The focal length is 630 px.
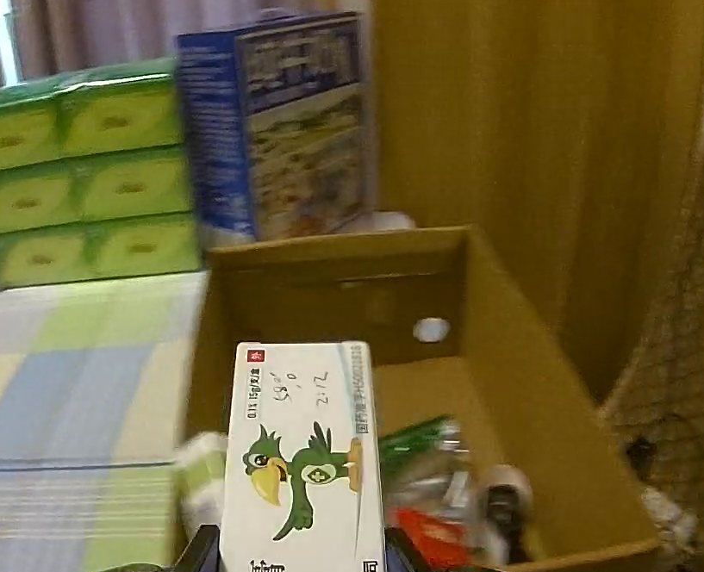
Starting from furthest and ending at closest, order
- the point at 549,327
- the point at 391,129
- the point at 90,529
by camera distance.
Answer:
the point at 549,327, the point at 391,129, the point at 90,529

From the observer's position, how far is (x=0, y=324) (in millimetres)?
680

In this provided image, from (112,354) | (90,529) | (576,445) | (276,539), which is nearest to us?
(276,539)

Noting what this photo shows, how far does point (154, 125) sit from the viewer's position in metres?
0.663

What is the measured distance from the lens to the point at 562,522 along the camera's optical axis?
0.358 m

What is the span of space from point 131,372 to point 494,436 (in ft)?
1.114

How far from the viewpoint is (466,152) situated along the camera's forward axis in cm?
87.1

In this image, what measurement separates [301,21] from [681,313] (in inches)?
25.31

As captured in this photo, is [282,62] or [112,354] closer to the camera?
[112,354]

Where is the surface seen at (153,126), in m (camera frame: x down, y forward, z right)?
(-0.178, 0.663, -0.209)

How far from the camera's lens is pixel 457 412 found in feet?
1.726

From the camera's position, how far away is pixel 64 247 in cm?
73.0

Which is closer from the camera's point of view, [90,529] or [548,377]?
[548,377]

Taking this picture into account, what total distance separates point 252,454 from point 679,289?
0.872 metres

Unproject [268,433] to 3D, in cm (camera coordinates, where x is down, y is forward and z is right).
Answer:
(3.5, 14.9, -2.0)

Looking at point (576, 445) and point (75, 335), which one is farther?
point (75, 335)

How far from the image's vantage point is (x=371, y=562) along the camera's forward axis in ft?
0.409

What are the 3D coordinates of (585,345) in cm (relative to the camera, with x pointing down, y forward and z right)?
(9.3, 105.7, 40.2)

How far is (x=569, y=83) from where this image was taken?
2.754 ft

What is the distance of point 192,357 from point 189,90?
40.6 centimetres

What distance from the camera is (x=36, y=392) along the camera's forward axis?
56.5 cm

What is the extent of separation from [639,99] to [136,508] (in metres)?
0.849

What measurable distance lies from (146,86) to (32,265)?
276mm
